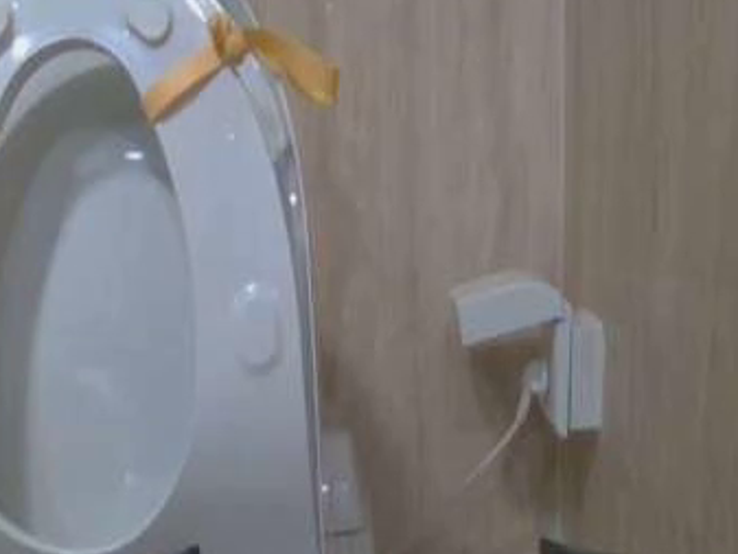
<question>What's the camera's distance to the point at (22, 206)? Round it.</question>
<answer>58 centimetres.</answer>
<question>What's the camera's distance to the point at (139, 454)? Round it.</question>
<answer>60 centimetres.</answer>
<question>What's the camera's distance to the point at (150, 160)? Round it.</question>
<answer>61 centimetres.</answer>
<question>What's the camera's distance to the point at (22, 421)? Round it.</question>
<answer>59 centimetres.</answer>
